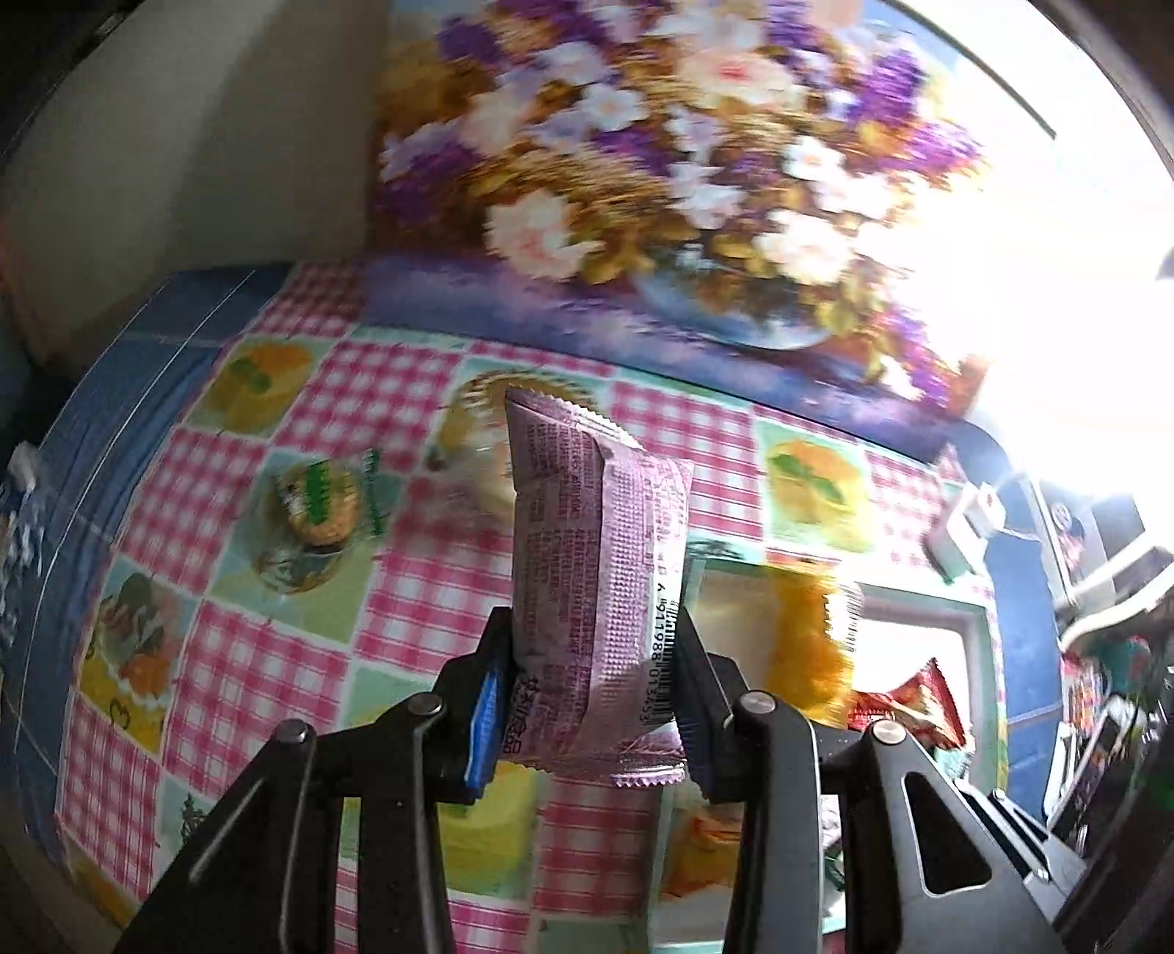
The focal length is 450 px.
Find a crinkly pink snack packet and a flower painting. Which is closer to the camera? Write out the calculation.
Crinkly pink snack packet: pixel (601, 511), depth ≈ 10.3 cm
Flower painting: pixel (727, 166), depth ≈ 24.1 cm
Comparison: 10.3 < 24.1
Closer to the camera: crinkly pink snack packet
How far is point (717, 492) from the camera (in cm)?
31.7
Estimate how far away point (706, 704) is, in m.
0.08
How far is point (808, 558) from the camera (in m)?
0.30
